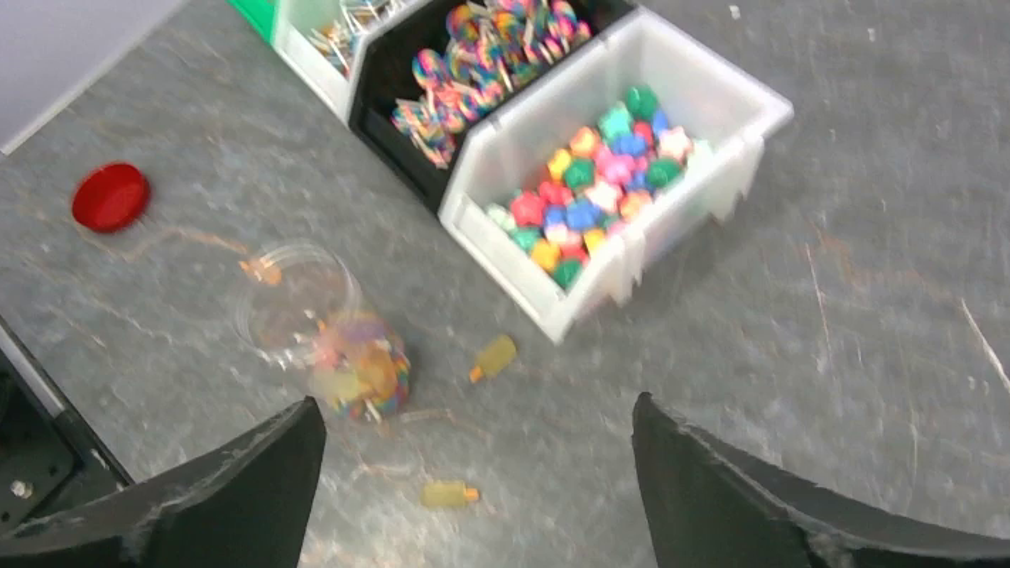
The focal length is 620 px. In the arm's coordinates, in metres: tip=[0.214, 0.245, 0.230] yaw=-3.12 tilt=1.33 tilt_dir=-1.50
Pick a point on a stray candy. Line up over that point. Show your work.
Stray candy: pixel (446, 493)
Where the gripper would land: (549, 535)
Gap right in the picture ≈ -0.059 m
Gap up in the picture ≈ 0.025 m
Picture right, in the arm's axes = (cos(yaw), sin(yaw)) = (cos(-3.12), sin(-3.12)) = (-1.000, -0.022)
Picture up, in the arm's axes = (-sin(yaw), cos(yaw)) = (0.022, -1.000)
Move = gap right * picture right + gap up * picture up = -0.059 * (-1.000, -0.022) + 0.025 * (0.022, -1.000) = (0.060, -0.024) m
New position = tip + move = (0.214, 0.245) + (0.060, -0.024) = (0.274, 0.221) m
Length of the move = sqrt(0.060^2 + (-0.024)^2) = 0.065 m
Lined up already (within 0.02 m)? 0.065 >= 0.02, so no
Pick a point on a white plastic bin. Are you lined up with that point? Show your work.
White plastic bin: pixel (718, 102)
Where the gripper would land: (549, 535)
Gap right in the picture ≈ 0.119 m
Gap up in the picture ≈ 0.243 m
Picture right, in the arm's axes = (cos(yaw), sin(yaw)) = (cos(-3.12), sin(-3.12)) = (-1.000, -0.022)
Picture up, in the arm's axes = (-sin(yaw), cos(yaw)) = (0.022, -1.000)
Move = gap right * picture right + gap up * picture up = 0.119 * (-1.000, -0.022) + 0.243 * (0.022, -1.000) = (-0.114, -0.246) m
New position = tip + move = (0.214, 0.245) + (-0.114, -0.246) = (0.100, -0.001) m
Length of the move = sqrt((-0.114)^2 + (-0.246)^2) = 0.271 m
Lined up (within 0.02 m)? 0.271 >= 0.02, so no
